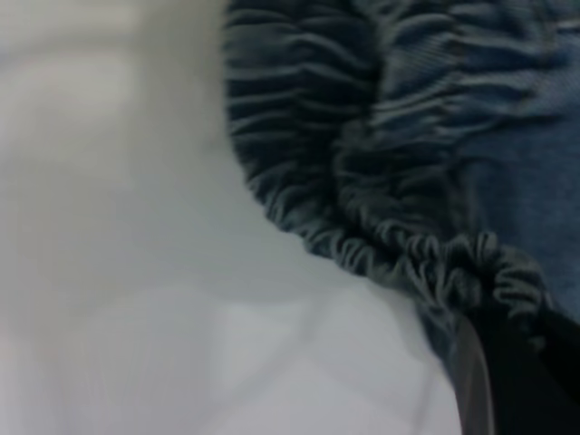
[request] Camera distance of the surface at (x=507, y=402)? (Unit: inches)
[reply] 3 in.
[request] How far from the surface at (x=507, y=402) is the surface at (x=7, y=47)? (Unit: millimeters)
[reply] 173 mm.
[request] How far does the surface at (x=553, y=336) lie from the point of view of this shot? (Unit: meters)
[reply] 0.11 m.
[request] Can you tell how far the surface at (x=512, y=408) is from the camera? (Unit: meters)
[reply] 0.09 m.
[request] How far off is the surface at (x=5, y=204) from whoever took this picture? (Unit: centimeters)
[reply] 19 cm.
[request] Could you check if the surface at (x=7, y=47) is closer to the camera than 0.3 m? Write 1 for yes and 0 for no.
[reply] 1
